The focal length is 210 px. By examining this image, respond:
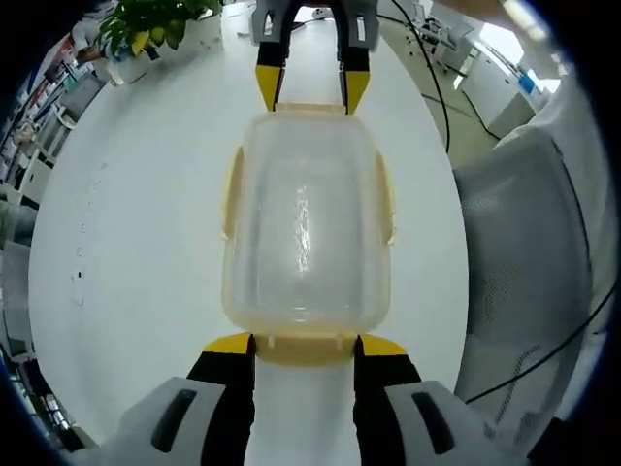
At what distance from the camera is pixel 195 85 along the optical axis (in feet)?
0.896

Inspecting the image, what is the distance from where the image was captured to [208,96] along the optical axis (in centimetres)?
26.0

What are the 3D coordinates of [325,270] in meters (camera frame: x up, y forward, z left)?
(-0.025, 0.170, -0.015)

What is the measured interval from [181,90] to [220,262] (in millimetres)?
371

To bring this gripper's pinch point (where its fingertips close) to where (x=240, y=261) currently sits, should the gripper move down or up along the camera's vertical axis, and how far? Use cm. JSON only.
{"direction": "up", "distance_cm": 3.1}

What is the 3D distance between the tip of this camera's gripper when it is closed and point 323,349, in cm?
2.5

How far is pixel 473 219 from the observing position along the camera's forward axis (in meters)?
0.226

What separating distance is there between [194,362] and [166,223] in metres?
0.163

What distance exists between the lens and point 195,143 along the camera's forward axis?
233 mm

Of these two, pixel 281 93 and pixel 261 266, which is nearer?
pixel 261 266

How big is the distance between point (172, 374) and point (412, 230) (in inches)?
12.83

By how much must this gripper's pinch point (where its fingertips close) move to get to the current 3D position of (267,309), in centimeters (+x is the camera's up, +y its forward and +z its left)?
(-0.6, 3.6, 3.1)

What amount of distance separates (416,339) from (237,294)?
0.190 metres

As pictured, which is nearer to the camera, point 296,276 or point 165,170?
point 296,276

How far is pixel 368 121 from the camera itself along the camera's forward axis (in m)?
0.247

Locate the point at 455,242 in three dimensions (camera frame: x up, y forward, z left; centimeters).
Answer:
(-0.3, 20.8, -18.4)

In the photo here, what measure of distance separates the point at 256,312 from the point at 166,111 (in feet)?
1.257

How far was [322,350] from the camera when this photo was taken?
0.106 meters

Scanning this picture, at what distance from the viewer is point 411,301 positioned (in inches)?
7.51

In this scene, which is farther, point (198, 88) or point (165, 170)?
point (198, 88)

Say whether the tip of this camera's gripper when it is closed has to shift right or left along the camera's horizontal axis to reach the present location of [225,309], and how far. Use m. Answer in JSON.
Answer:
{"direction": "left", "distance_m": 0.078}

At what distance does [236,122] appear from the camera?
9.50 inches

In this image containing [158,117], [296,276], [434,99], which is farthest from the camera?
[434,99]

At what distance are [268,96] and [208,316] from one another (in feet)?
0.701

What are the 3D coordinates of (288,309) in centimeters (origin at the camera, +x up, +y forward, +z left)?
(-5.6, 16.0, 1.6)

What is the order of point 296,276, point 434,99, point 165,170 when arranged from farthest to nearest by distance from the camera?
point 434,99 → point 165,170 → point 296,276

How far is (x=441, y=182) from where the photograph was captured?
0.228 metres
